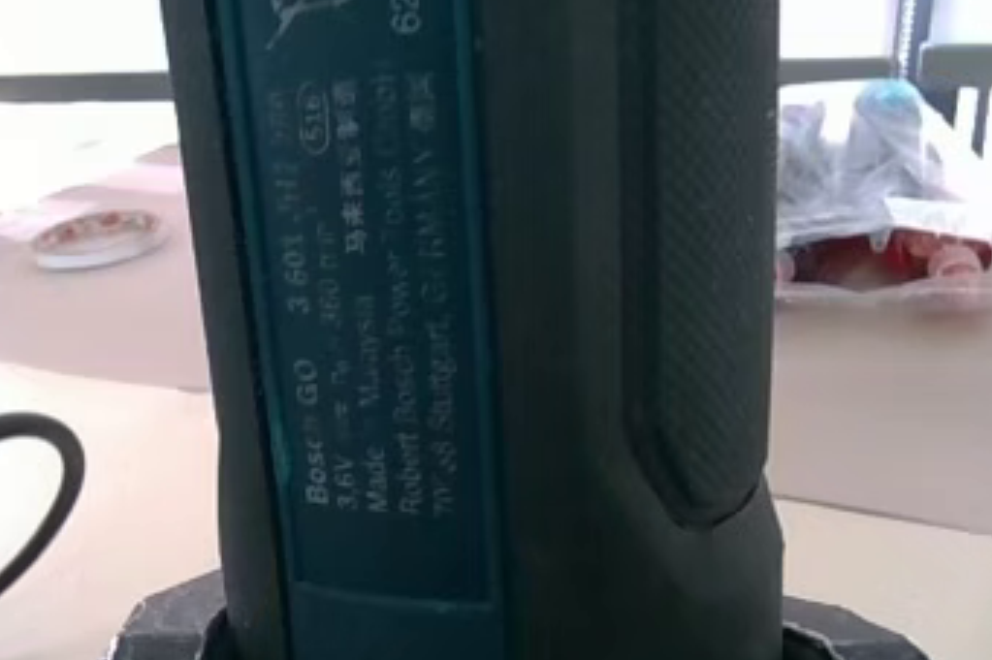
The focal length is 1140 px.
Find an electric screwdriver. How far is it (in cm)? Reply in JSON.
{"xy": [472, 21], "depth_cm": 5.8}
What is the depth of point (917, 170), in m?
0.516
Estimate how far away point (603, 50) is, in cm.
5.8
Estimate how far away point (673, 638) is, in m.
0.067
